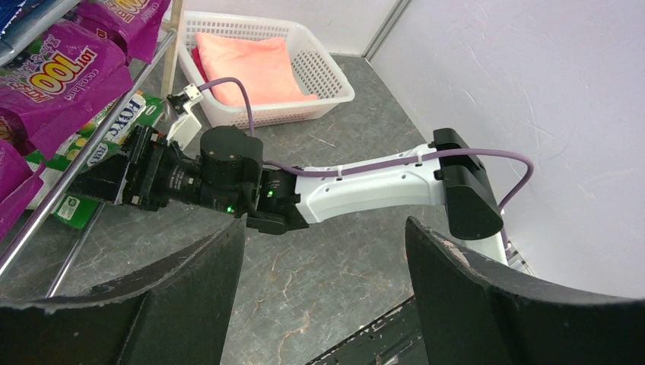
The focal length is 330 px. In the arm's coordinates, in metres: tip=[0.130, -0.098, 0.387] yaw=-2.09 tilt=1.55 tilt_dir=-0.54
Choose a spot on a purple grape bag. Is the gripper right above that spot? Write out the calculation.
Purple grape bag: pixel (68, 76)
Where the gripper would land: (198, 362)
Error right in the picture ≈ -0.189 m
Error up in the picture ≈ 0.181 m
Picture right, in the arm's axes = (cos(yaw), sin(yaw)) = (cos(-2.09), sin(-2.09)) = (-0.496, -0.868)
Picture up, in the arm's axes = (-sin(yaw), cos(yaw)) = (0.868, -0.496)
Move = error right × picture right + error up × picture up = -0.189 × (-0.496, -0.868) + 0.181 × (0.868, -0.496) = (0.251, 0.074) m
New position = tip + move = (0.130, -0.098) + (0.251, 0.074) = (0.381, -0.024) m
Length of the move = √(0.251² + 0.074²) = 0.262 m
Lined up (within 0.02 m)? 0.262 ≥ 0.02, so no
